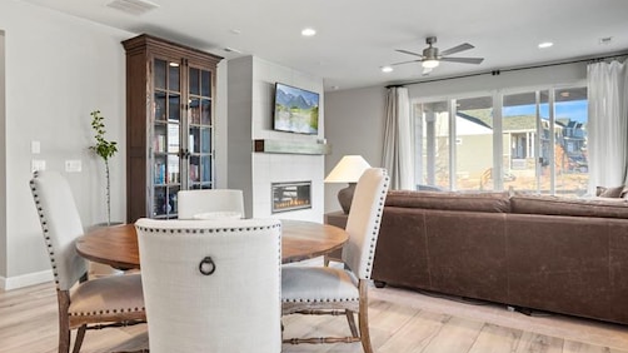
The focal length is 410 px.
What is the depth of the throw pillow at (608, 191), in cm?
471.5
